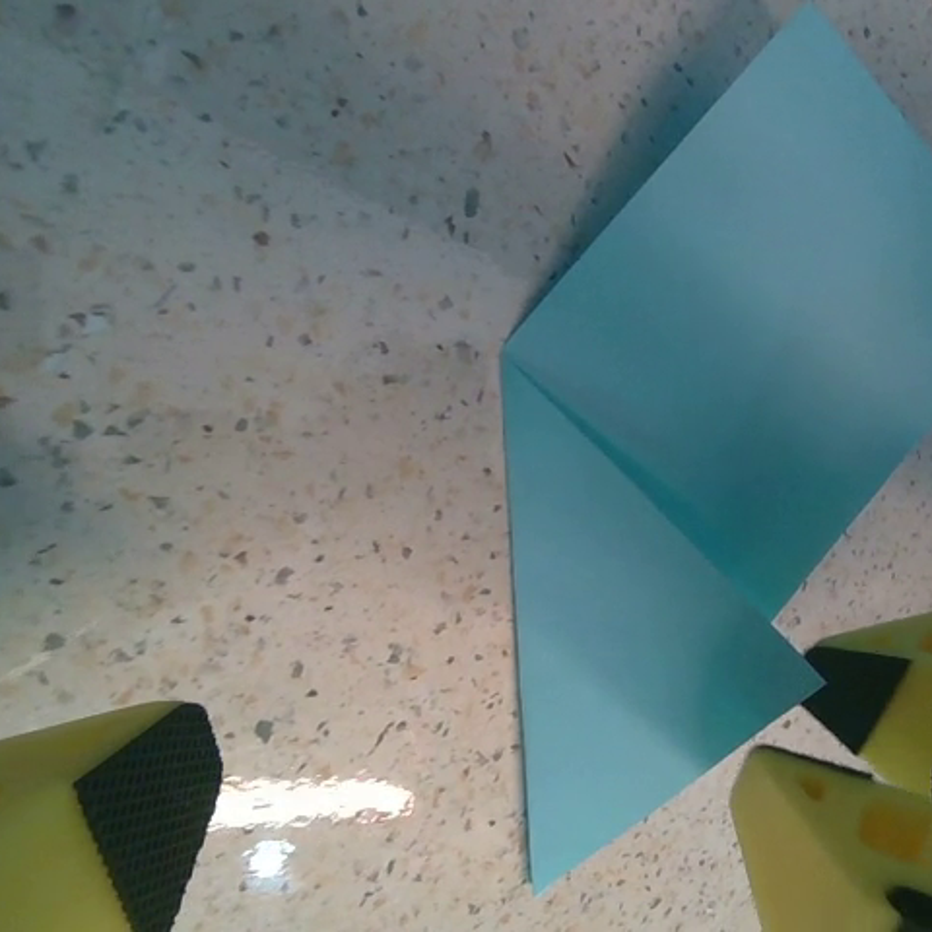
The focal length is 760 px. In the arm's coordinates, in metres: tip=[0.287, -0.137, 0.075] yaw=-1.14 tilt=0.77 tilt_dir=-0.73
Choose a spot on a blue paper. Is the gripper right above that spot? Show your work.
Blue paper: at (795, 296)
Spot straight below the gripper: (347, 597)
Error right in the image ≈ 0.103 m
Error up in the image ≈ 0.056 m
Image right, in the arm's axes = (cos(yaw), sin(yaw)) = (cos(-1.14), sin(-1.14)) = (0.418, -0.909)
Image up, in the arm's axes = (-sin(yaw), cos(yaw)) = (0.909, 0.418)
Move = error right × image right + error up × image up = 0.103 × (0.418, -0.909) + 0.056 × (0.909, 0.418) = (0.094, -0.070) m
New position = tip + move = (0.287, -0.137) + (0.094, -0.070) = (0.381, -0.207) m
Distance to move = √(0.094² + (-0.070)²) = 0.117 m
Lined up (within 0.02 m)? 0.117 ≥ 0.02, so no
